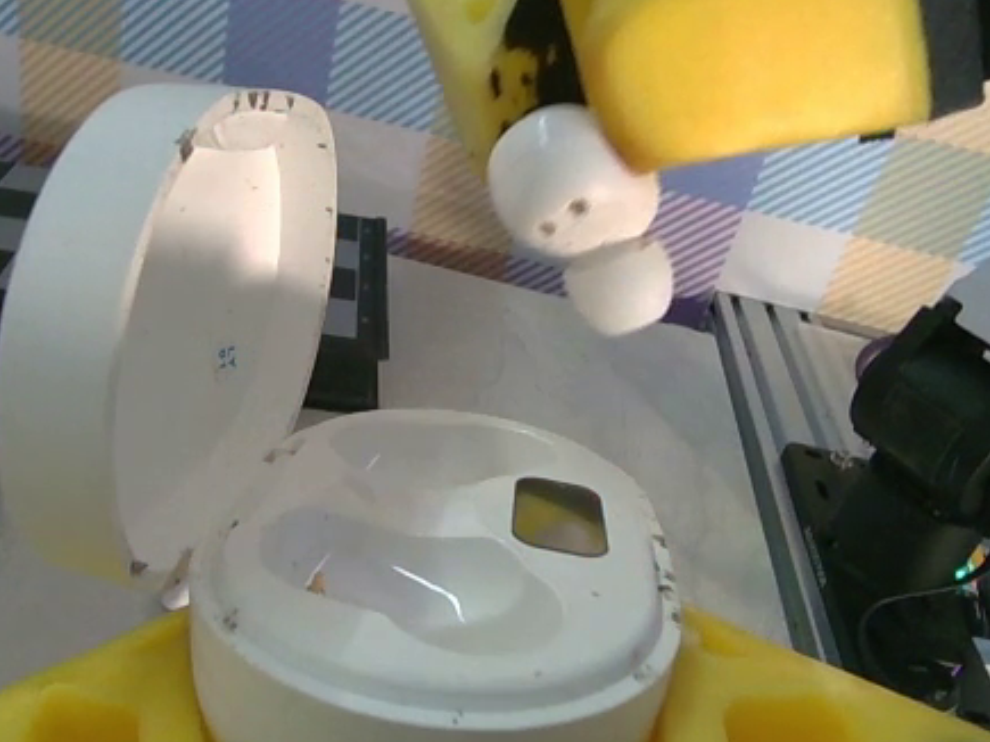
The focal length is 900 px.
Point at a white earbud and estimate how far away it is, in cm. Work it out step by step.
Pixel: (567, 201)
Endpoints: (506, 132), (617, 240)
Apparent size = √((617 - 506)² + (240 - 132)²) = 155 px
Physical size ≈ 1.7 cm
Depth = focal length · physical size / apparent size = 900 · 1.7 / 155 = 9.9 cm
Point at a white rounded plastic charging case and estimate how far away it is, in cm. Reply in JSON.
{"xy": [435, 615], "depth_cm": 6.9}
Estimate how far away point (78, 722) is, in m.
0.071
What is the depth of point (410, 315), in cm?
62.6
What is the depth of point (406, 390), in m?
0.547
